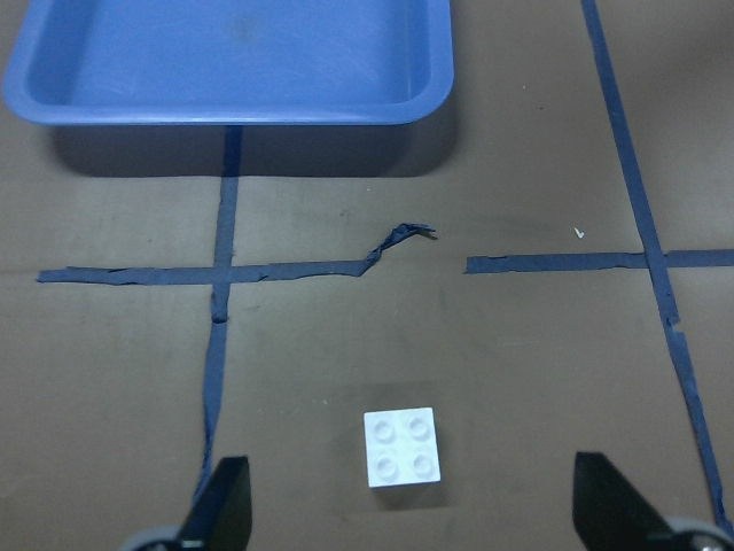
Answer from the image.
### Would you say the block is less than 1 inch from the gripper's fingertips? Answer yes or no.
no

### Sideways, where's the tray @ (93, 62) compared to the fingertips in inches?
left 7.5 inches

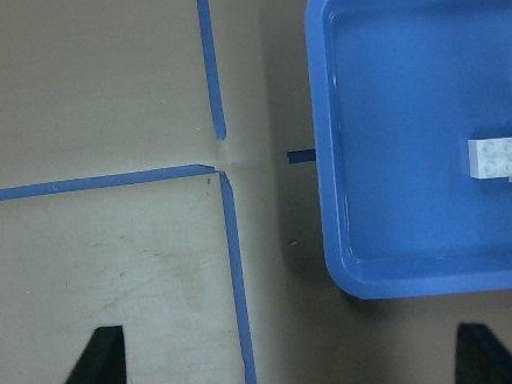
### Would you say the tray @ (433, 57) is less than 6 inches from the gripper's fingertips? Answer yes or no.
no

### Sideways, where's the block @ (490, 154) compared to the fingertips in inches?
right 7.2 inches

